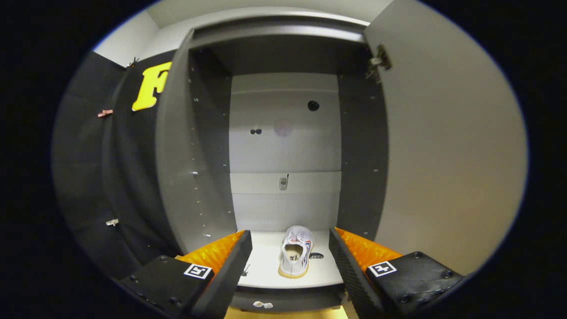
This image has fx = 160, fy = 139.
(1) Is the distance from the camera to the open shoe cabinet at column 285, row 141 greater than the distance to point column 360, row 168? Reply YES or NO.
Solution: YES
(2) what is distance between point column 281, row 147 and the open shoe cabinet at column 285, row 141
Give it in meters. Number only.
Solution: 0.023
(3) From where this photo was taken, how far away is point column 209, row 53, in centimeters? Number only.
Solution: 26.7
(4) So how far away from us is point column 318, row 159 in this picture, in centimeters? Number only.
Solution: 47.0
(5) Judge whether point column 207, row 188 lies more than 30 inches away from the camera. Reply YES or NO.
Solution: NO
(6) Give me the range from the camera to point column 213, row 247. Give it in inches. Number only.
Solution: 3.9
